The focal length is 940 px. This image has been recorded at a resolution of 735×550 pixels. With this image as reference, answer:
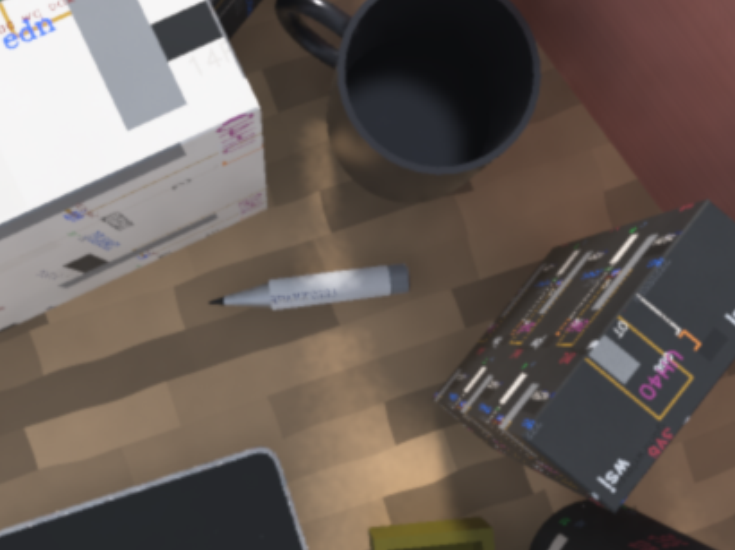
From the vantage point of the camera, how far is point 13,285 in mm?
343

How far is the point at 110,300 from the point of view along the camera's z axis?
0.453m

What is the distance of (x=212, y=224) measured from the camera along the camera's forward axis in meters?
0.430

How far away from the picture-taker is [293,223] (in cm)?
46.4

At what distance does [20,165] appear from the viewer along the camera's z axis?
0.824 feet

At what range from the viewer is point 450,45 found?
0.467 meters

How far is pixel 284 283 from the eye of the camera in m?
0.449

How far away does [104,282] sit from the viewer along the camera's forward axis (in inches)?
17.60

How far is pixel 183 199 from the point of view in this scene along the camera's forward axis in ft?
1.104
